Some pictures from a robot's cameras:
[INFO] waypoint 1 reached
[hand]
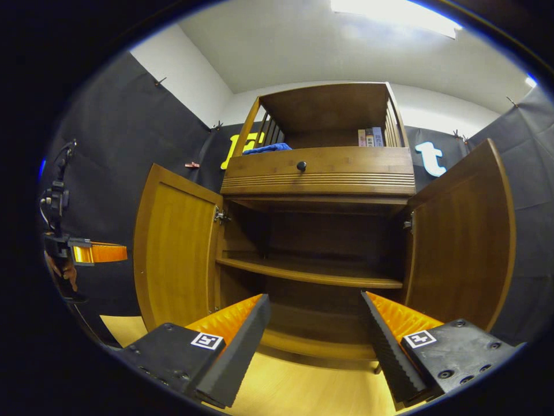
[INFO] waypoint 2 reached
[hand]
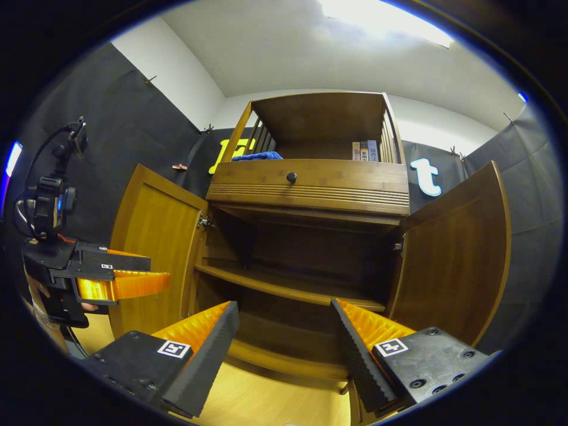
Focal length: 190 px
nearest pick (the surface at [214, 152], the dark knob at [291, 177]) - The dark knob at [291, 177].
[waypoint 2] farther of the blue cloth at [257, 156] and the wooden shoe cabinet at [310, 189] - The blue cloth.
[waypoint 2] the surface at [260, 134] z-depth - 91 centimetres.
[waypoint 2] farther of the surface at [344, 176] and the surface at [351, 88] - The surface at [351, 88].
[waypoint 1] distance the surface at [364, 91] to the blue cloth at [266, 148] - 51 centimetres.
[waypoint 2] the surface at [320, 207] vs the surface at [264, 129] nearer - The surface at [320, 207].
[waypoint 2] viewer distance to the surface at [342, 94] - 60 centimetres.
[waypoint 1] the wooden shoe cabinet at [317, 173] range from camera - 47 centimetres.
